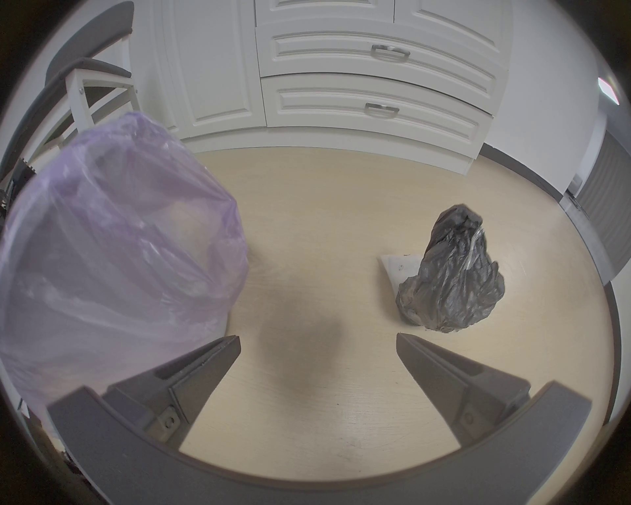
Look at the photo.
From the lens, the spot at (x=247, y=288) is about 9.9 inches away.
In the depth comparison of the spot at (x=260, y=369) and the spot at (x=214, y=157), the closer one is the spot at (x=260, y=369).
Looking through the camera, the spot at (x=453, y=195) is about 16.2 inches away.
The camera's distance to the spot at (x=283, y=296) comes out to 9.6 inches.
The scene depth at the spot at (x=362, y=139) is 20.6 inches.
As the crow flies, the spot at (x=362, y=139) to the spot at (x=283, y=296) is 23.0 inches.
